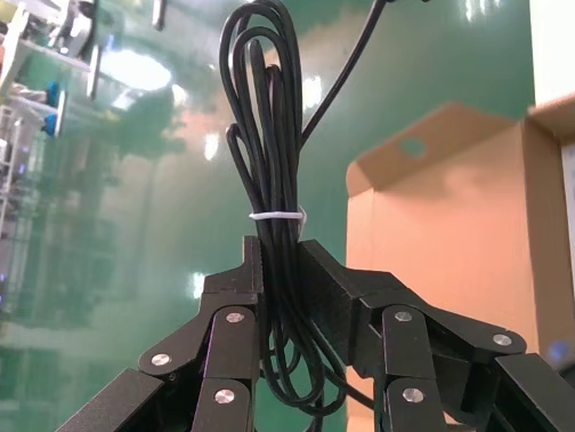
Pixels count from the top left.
Depth reading at the surface at column 508, row 181?
A: 86.8cm
B: 188.2cm
C: 40.0cm

C

From the camera's point of view, how much farther is the surface at column 414, row 178 than the surface at column 563, row 264?
A: 8.7cm
B: 18.7cm
C: 39.9cm
D: 85.3cm

A

Which one is farther, camera-wise: the surface at column 451, row 384 or the surface at column 379, row 161?
A: the surface at column 451, row 384
B: the surface at column 379, row 161

B

The surface at column 450, row 334 — depth?
A: 11.5cm
B: 18.8cm
C: 7.0cm
D: 30.6cm

A

So how far away from us is the surface at column 466, row 305 in this picture?
A: 61.4cm
B: 40.3cm

B

